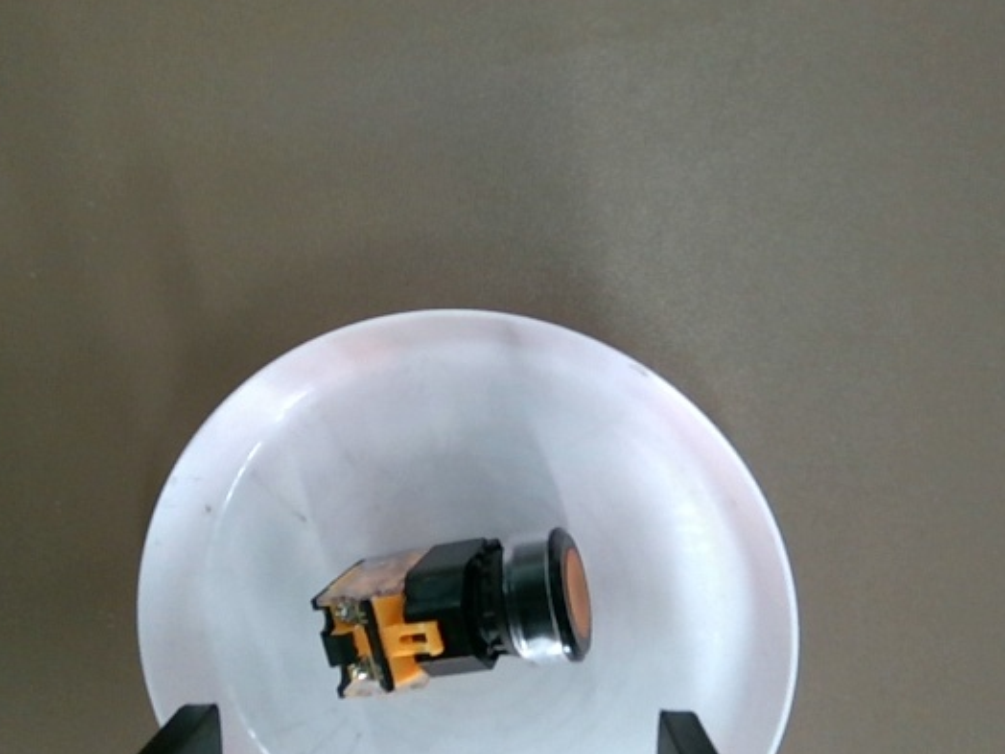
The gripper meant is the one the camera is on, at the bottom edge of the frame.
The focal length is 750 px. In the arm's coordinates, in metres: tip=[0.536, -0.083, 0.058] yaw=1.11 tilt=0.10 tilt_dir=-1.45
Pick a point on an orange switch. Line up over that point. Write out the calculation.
Orange switch: at (453, 612)
Where the gripper would land: (460, 676)
Error right in the picture ≈ -0.001 m
Error up in the picture ≈ 0.018 m
Picture right, in the arm's axes = (cos(yaw), sin(yaw)) = (cos(1.11), sin(1.11)) = (0.445, 0.896)
Picture up, in the arm's axes = (-sin(yaw), cos(yaw)) = (-0.896, 0.445)
Move = error right × picture right + error up × picture up = -0.001 × (0.445, 0.896) + 0.018 × (-0.896, 0.445) = (-0.017, 0.007) m
Target = tip + move = (0.536, -0.083) + (-0.017, 0.007) = (0.519, -0.076) m
Length of the move = √((-0.017)² + 0.007²) = 0.018 m
Already lined up (within 0.02 m)? 0.018 < 0.02, so yes
